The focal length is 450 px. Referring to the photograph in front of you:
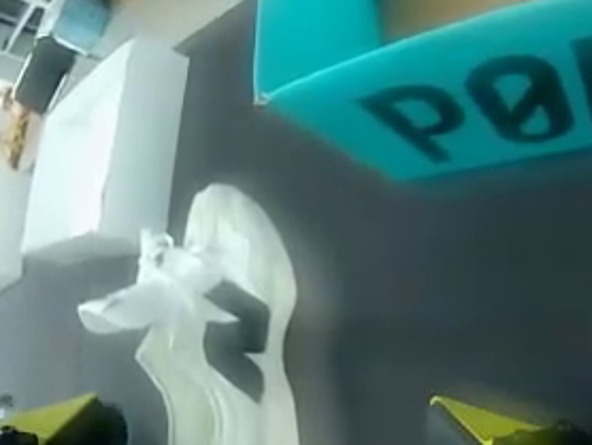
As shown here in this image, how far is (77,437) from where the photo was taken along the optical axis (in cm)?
8.7

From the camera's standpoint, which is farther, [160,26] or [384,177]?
[160,26]

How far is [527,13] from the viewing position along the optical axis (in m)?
0.15

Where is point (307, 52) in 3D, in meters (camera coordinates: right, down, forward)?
(0.009, -0.117, 0.293)

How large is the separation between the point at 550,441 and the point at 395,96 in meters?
0.19

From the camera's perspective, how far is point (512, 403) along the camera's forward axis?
261mm

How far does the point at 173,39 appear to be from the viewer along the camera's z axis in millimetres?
2332

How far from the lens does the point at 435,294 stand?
318mm

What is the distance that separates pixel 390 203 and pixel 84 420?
30.5 centimetres

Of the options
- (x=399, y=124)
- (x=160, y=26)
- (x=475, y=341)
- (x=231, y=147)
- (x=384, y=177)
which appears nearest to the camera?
(x=399, y=124)

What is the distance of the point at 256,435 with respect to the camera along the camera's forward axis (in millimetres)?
338

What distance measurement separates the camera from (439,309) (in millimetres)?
314

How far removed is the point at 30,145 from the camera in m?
3.90

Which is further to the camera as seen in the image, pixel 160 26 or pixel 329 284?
pixel 160 26

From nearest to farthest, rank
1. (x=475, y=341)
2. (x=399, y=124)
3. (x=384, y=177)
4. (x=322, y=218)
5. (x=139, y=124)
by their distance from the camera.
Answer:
1. (x=399, y=124)
2. (x=475, y=341)
3. (x=384, y=177)
4. (x=322, y=218)
5. (x=139, y=124)

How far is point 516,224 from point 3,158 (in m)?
4.83

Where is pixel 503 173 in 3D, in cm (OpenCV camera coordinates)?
(15.1, -3.6, 30.1)

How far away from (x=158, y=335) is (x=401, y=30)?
341 mm

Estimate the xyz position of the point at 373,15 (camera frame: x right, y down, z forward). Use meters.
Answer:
(0.074, -0.194, 0.387)

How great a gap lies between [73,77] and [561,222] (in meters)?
1.80

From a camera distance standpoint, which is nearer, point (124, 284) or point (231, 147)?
point (231, 147)

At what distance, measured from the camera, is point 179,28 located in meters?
2.31

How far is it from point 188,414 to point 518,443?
34.0cm
